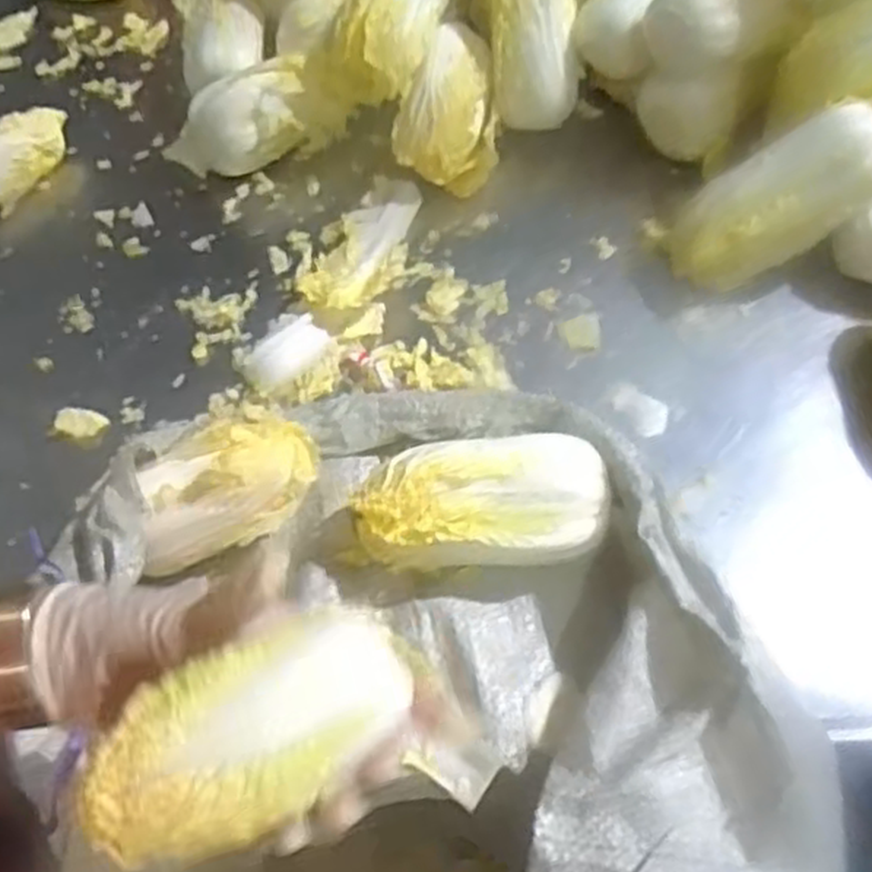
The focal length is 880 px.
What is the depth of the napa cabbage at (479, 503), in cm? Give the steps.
Edge pixels: (347, 511), (610, 495)
Actual span ≈ 16.0 cm
Span in the image = √((610 - 347)² + (511 - 495)²) = 263 px
Distance from the camera = focal length × actual span / span in the image = 880 × 16.0 / 263 = 53.5 cm
